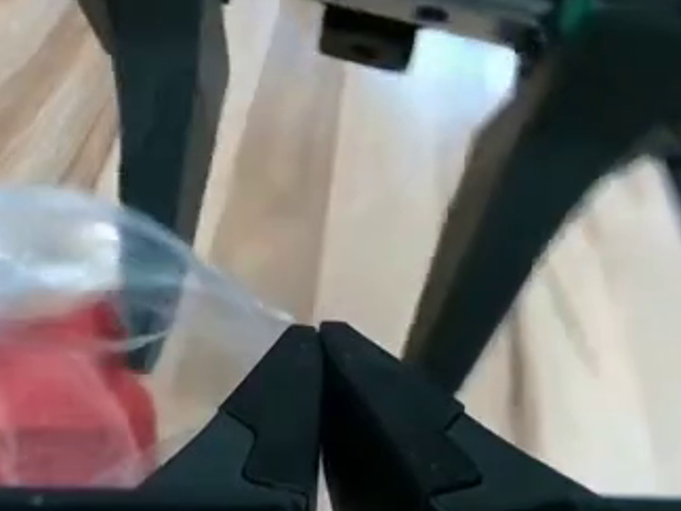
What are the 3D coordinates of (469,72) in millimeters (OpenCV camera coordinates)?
(75, -110, 420)

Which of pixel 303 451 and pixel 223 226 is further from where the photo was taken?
pixel 223 226

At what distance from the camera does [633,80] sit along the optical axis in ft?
0.364

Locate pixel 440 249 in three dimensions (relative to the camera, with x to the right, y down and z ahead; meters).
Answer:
(0.017, -0.001, 0.124)

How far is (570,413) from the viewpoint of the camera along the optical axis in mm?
269

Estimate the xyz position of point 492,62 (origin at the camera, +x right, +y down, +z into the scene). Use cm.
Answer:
(9.2, -12.0, 43.7)

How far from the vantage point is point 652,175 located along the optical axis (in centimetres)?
40.3

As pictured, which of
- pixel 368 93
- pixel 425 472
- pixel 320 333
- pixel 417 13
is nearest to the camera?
pixel 425 472

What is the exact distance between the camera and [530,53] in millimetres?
124

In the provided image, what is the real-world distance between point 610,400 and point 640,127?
191mm

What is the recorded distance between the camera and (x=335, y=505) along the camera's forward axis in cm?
9.1

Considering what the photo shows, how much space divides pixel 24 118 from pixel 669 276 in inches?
11.97

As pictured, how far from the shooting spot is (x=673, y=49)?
0.358ft

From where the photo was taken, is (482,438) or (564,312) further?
(564,312)

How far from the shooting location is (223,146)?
30.3 centimetres

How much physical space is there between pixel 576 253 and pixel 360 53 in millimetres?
223

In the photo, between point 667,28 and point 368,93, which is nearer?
point 667,28

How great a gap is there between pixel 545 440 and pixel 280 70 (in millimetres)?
218

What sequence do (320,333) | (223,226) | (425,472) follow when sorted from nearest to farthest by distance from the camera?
(425,472) → (320,333) → (223,226)

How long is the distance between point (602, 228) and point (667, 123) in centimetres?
25.4

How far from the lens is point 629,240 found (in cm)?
35.4

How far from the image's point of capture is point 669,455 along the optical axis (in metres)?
0.272

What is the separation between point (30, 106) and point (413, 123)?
0.192m
